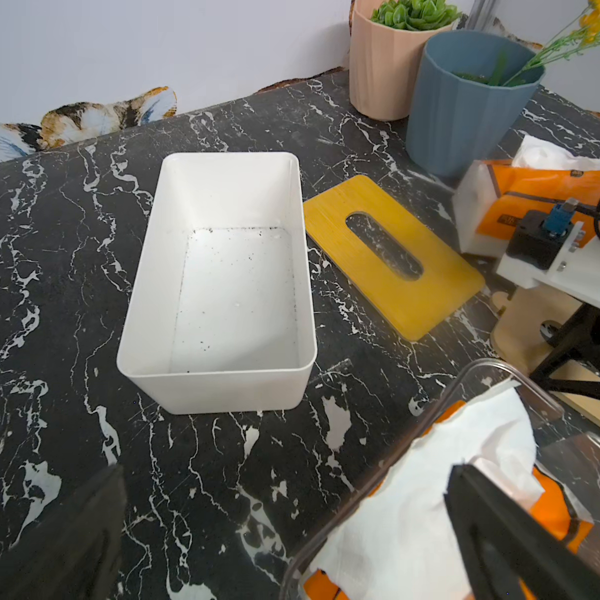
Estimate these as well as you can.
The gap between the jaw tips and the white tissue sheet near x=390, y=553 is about ten centimetres.
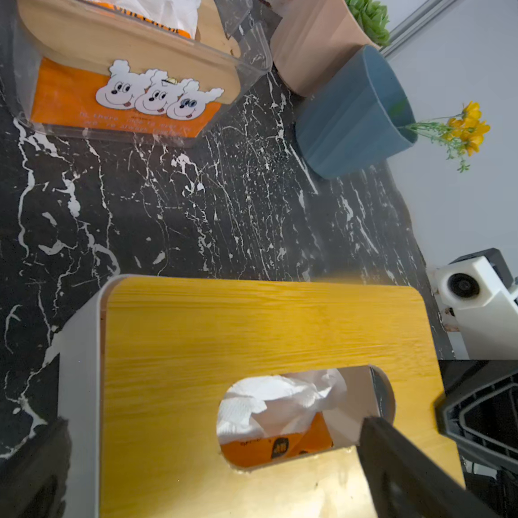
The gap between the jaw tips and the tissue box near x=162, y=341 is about four centimetres.
